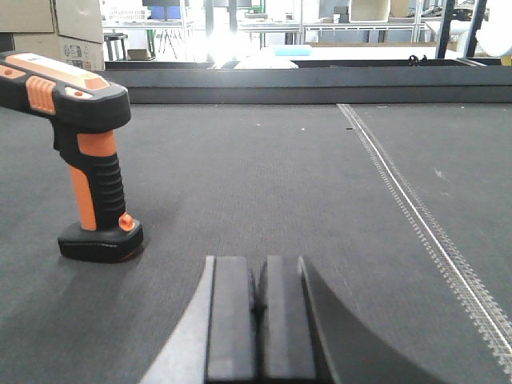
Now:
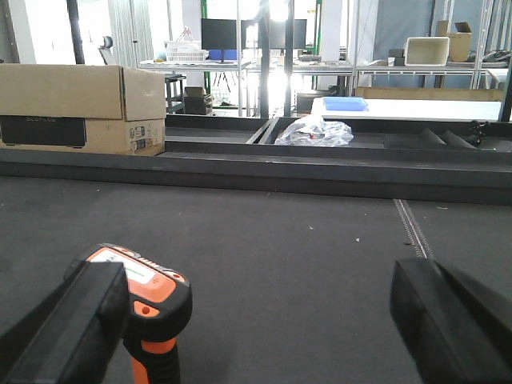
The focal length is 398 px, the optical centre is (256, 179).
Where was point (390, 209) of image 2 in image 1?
[334, 109]
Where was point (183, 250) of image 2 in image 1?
[128, 144]
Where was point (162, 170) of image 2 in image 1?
hidden
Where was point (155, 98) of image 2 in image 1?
[91, 18]
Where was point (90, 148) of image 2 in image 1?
hidden
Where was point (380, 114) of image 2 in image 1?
[326, 56]
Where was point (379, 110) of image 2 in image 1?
[326, 55]
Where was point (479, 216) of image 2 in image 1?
[415, 110]
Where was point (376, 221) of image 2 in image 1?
[321, 117]
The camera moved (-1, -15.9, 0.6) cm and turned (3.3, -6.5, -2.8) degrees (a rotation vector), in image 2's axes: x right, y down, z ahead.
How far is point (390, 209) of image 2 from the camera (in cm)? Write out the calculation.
In image 1: (334, 109)
Lens distortion: small
Without the rotation = (334, 109) rotated by (-3.3, 6.5, 2.8) degrees = (384, 136)
Shift in y = 136 − 209 = -73 px
Pixels from centre = 136 − 179 = -43 px
Depth = (focal length × move down − pixels from centre × move ahead) ÷ shift = (398 × (-15.9) − (-43) × 0.6) ÷ (-73) = (-6328.2 − (-25.8)) ÷ (-73) = -6302.4 ÷ (-73) = 86.3 cm
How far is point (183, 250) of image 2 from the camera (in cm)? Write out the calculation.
In image 1: (128, 144)
Lens distortion: small
Without the rotation = (128, 144) rotated by (-3.3, 6.5, 2.8) degrees = (178, 163)
Shift in y = 163 − 250 = -87 px
Pixels from centre = 163 − 179 = -16 px
Depth = (focal length × move down − pixels from centre × move ahead) ÷ shift = (398 × (-15.9) − (-16) × 0.6) ÷ (-87) = (-6328.2 − (-9.6)) ÷ (-87) = -6318.6 ÷ (-87) = 72.6 cm
